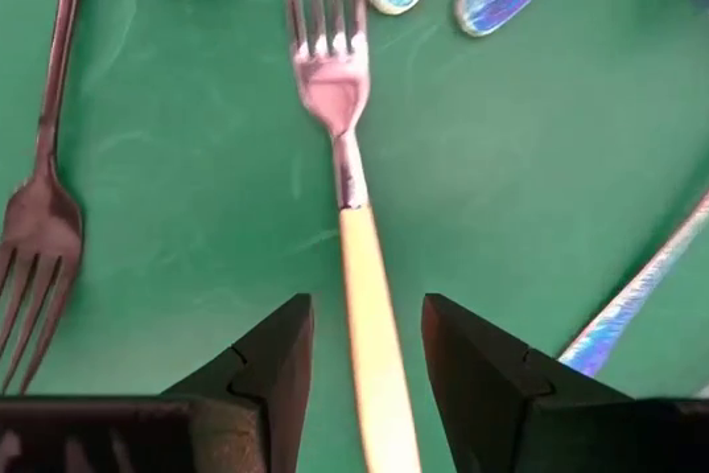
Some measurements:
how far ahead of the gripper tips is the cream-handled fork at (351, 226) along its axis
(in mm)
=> 47 mm
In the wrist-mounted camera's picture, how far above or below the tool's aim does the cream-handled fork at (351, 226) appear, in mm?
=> up: 7 mm
